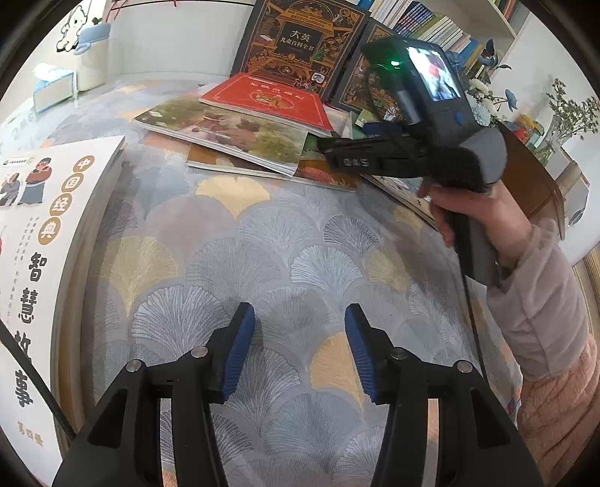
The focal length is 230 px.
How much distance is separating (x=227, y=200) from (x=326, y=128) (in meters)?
0.165

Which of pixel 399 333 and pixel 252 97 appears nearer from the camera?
pixel 399 333

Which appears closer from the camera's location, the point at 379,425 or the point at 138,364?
the point at 138,364

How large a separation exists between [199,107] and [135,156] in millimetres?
99

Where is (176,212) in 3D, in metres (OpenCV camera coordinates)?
(-0.084, -0.025, 0.141)

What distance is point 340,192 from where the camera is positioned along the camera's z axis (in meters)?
0.221

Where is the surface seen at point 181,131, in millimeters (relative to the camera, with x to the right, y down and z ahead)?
(-105, -106, 168)

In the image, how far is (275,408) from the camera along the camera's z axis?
3.92 inches

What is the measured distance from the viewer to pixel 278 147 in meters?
0.200

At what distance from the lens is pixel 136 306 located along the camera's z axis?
3.96 inches

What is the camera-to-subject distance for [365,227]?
8.11 inches

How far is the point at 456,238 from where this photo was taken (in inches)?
6.57

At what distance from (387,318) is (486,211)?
108 mm

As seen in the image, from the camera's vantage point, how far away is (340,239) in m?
0.184

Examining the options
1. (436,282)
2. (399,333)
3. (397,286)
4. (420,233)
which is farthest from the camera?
(420,233)

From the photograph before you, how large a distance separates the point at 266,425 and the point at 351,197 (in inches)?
8.09

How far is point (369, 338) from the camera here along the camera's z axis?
87mm

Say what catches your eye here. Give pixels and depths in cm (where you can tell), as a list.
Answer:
- white-cover book [45,262]
- worktop [263,240]: 15.6 cm
